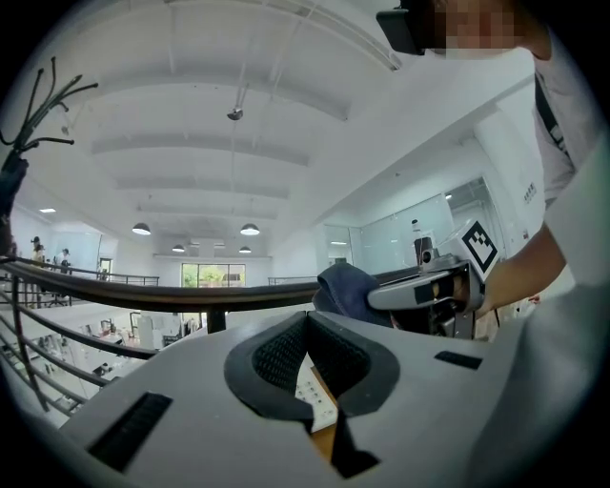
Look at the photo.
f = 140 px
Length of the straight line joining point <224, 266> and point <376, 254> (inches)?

251.6 in

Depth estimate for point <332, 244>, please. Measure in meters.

4.784 m

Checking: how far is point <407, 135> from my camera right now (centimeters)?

163.7 cm

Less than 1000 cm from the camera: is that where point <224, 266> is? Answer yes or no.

yes

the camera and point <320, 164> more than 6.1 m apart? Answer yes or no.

no

